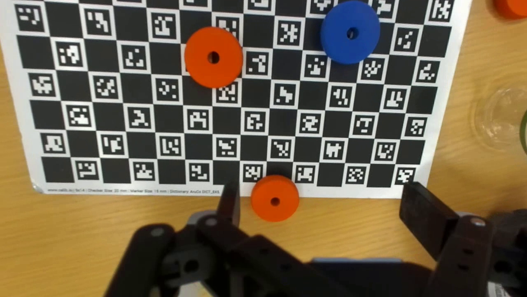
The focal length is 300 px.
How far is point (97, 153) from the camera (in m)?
0.215
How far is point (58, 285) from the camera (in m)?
0.252
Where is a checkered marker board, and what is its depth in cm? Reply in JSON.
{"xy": [349, 191], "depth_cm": 23.9}
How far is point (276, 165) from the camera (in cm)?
22.7
